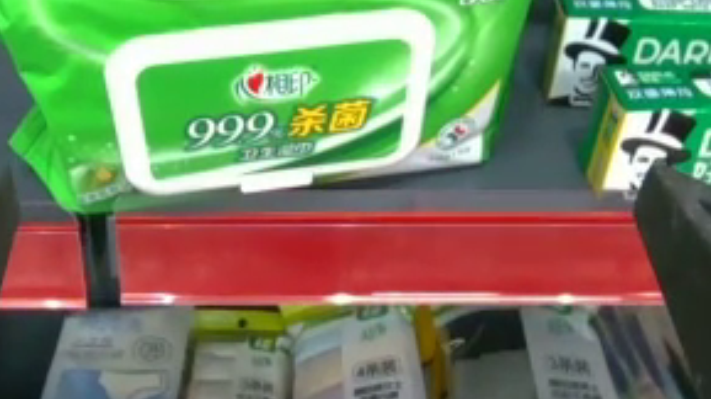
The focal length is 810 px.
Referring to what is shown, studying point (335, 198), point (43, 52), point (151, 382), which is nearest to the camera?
point (43, 52)

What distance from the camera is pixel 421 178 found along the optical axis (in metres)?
0.36

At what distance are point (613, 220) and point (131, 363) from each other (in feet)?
1.68

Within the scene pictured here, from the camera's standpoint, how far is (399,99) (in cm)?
32.1

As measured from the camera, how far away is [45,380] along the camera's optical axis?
77.3 cm

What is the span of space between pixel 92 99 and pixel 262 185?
8.1 cm

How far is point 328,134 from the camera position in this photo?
32.5cm

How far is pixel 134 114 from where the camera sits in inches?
11.85

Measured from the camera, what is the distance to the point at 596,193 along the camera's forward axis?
1.197ft

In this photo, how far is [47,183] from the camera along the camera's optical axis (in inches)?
13.34

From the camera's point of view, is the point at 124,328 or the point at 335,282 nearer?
the point at 335,282

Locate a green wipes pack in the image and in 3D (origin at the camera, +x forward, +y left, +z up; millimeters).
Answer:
(264,25), at (289, 33, 62)

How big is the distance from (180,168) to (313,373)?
43.9cm

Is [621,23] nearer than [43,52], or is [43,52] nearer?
[43,52]

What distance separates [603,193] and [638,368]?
43.3 cm

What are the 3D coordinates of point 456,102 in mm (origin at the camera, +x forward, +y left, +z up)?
(335, -39, 39)

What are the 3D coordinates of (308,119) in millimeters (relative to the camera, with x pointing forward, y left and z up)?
(318, 19, 31)

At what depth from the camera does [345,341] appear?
740 mm
